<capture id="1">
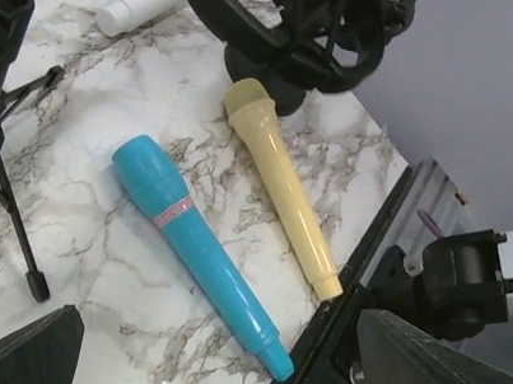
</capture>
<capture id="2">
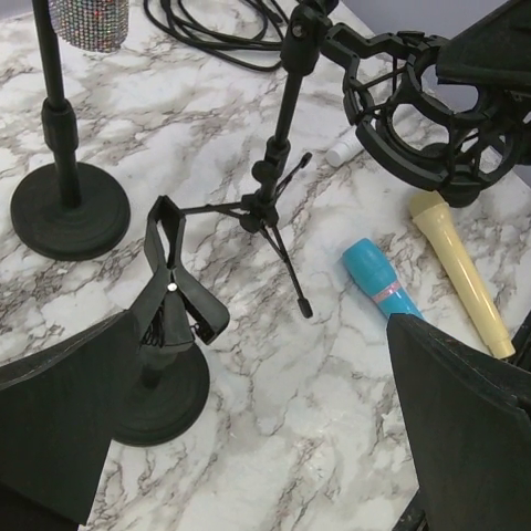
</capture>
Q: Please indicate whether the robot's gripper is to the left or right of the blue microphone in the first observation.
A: Right.
